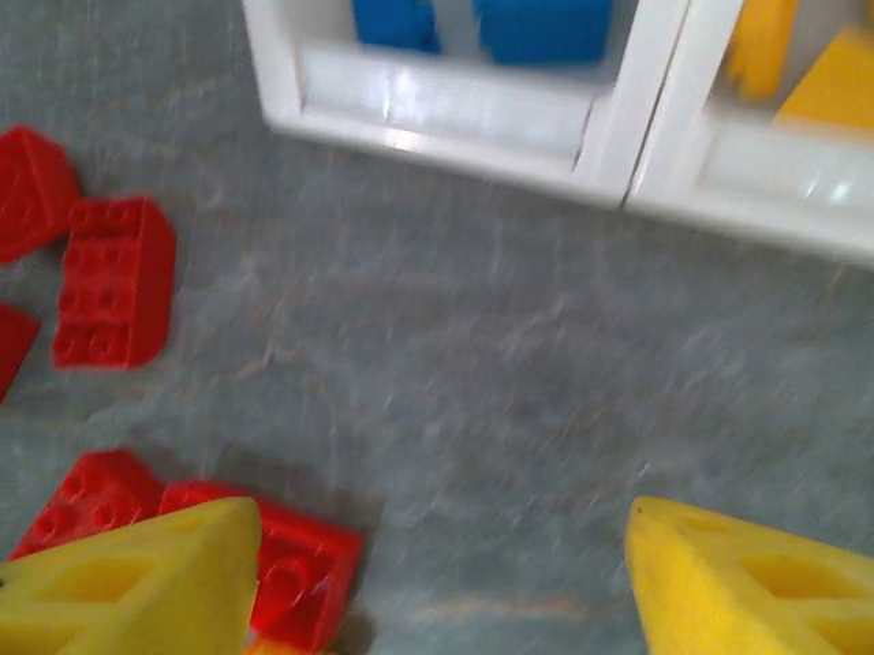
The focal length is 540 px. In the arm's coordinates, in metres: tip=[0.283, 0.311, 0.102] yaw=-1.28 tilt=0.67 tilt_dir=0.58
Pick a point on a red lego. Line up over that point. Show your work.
Red lego: at (119, 258)
Spot straight below the gripper: (500, 476)
Error right in the picture ≈ -0.131 m
Error up in the picture ≈ 0.075 m
Picture right, in the arm's axes = (cos(yaw), sin(yaw)) = (cos(-1.28), sin(-1.28)) = (0.287, -0.958)
Picture up, in the arm's axes = (-sin(yaw), cos(yaw)) = (0.958, 0.287)
Move = error right × picture right + error up × picture up = -0.131 × (0.287, -0.958) + 0.075 × (0.958, 0.287) = (0.034, 0.147) m
Goal = tip + move = (0.283, 0.311) + (0.034, 0.147) = (0.317, 0.458) m
Length of the move = √(0.034² + 0.147²) = 0.151 m
Lined up already (within 0.02 m)? 0.151 ≥ 0.02, so no
